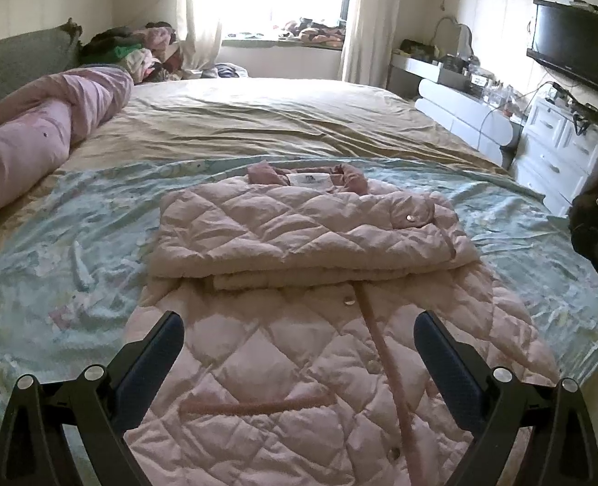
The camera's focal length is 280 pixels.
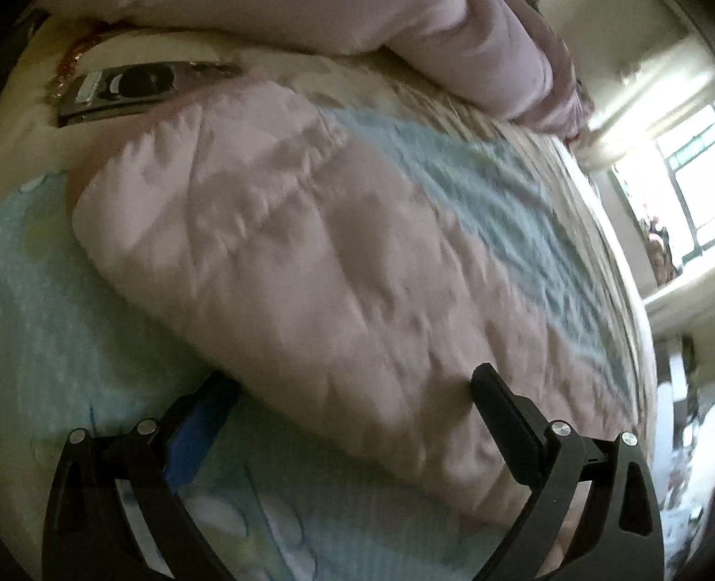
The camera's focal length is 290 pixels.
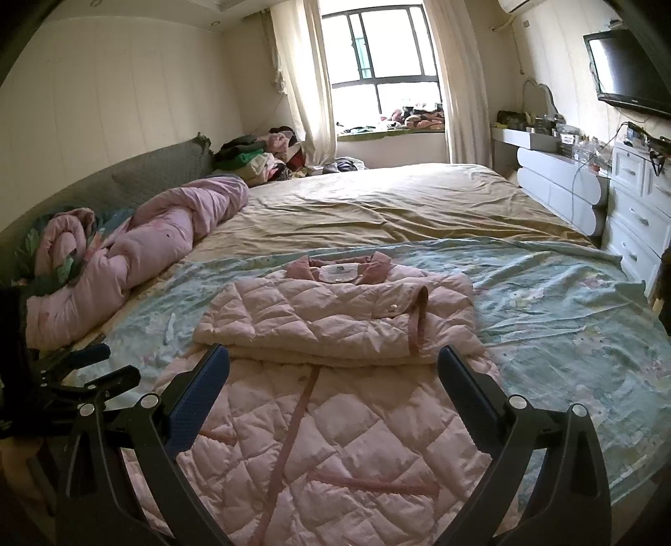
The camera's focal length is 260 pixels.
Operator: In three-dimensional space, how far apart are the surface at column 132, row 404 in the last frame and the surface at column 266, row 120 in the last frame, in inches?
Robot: 123.3 in
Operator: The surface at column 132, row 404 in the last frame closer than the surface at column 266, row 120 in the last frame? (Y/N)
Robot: Y
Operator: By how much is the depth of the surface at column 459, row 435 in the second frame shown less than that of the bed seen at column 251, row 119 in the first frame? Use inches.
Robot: 31.2 in
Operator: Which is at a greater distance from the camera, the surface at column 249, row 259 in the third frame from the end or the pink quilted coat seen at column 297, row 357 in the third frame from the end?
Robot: The surface at column 249, row 259 in the third frame from the end
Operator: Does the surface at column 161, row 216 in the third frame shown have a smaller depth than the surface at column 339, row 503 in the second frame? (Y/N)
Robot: N
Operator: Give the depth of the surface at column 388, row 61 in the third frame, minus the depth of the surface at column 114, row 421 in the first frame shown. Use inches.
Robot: 96.4 in
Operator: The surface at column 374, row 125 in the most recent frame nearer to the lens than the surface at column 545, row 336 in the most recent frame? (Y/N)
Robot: N
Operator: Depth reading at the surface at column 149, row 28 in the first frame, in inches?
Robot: 60.1 in
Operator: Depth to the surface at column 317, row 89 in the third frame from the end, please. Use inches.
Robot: 53.7 in
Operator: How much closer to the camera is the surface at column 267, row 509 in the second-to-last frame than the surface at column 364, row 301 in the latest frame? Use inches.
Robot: 13.0 in
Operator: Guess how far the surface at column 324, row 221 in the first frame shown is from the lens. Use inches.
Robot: 15.4 in
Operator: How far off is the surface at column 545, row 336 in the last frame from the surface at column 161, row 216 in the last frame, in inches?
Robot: 52.1 in
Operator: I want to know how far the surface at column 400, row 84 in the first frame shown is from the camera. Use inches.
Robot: 102.3 in
